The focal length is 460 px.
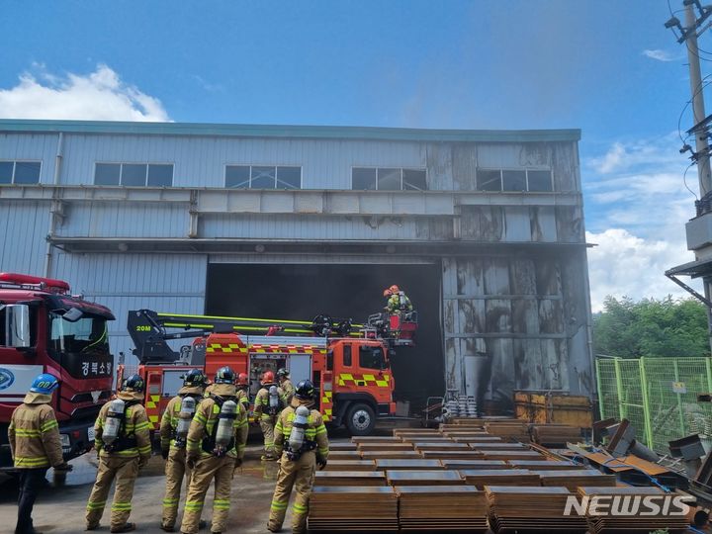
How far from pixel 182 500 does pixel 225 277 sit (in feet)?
41.0

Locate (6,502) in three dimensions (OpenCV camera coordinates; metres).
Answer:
(-4.81, 3.24, 6.36)

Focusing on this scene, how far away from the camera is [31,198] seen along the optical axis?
1448cm

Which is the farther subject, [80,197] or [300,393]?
[80,197]

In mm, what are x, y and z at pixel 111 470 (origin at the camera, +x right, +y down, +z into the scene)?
(-2784, 2311, 5258)

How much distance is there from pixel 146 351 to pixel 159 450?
7.93 ft

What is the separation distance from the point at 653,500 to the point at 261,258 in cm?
1251

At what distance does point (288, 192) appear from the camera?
15031mm

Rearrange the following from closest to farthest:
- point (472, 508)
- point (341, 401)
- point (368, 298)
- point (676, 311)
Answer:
point (472, 508) < point (341, 401) < point (368, 298) < point (676, 311)

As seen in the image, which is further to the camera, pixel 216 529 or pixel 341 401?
pixel 341 401

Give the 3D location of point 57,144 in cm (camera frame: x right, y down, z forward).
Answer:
(-968, -397, 1502)

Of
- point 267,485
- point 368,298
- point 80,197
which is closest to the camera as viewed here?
point 267,485

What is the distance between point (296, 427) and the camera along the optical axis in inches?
196

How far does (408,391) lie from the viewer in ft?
63.9

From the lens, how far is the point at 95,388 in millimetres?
7574

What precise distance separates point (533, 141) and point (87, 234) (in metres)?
15.0

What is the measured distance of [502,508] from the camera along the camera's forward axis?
4.57 meters

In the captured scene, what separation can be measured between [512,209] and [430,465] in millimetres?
11420

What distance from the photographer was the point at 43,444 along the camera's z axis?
5070 millimetres

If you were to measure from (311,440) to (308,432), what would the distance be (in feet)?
0.35

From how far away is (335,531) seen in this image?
14.8ft

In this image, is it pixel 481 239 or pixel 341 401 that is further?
pixel 481 239

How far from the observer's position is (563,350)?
14938 mm
